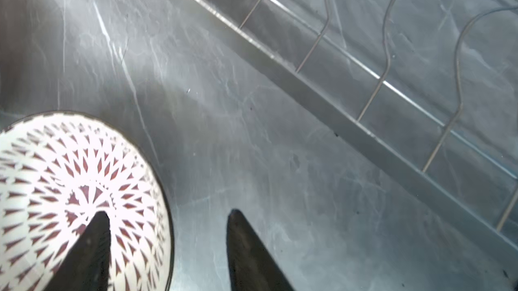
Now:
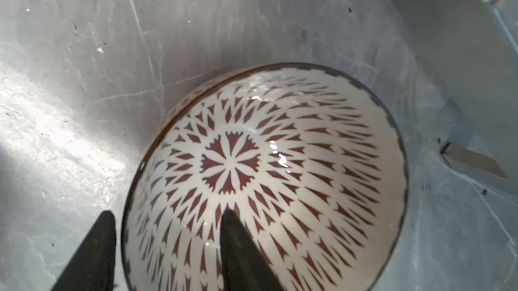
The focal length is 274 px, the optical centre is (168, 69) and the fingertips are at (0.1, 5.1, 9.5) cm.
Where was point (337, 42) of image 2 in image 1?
[332, 163]
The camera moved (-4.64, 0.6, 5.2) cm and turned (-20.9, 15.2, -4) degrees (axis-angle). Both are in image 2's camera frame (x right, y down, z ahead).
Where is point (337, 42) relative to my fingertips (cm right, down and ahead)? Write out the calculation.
Same point in image 1: (332, 163)
Lens distortion: small
Corrected for the turn = (332, 163) rotated by (20.9, -15.2, 4) degrees = (236, 62)
Parallax in x = 236 − 337 = -101 px
Pixels from centre = 236 − 168 = 68 px
Depth = (focal length × move right − pixels from centre × move ahead) / parallax = (274 × (-4.64) − 68 × 5.2) / (-101) = (-1271.36 − 353.6) / (-101) = -1624.96 / (-101) = 16.1 cm
Right of the camera = (x − centre x) × depth / focal length = (337 − 168) × 16.1 / 274 = 9.9 cm
Down from the camera = (y − centre y) × depth / focal length = (42 − 69) × 16.1 / 274 = -1.6 cm
From the fingertips = (right, down, depth) − fingertips = (9.9, -1.6, 16.1) − (0.1, 5.1, 9.5) = (9.8, -6.7, 6.6) cm
Between the fingers? no
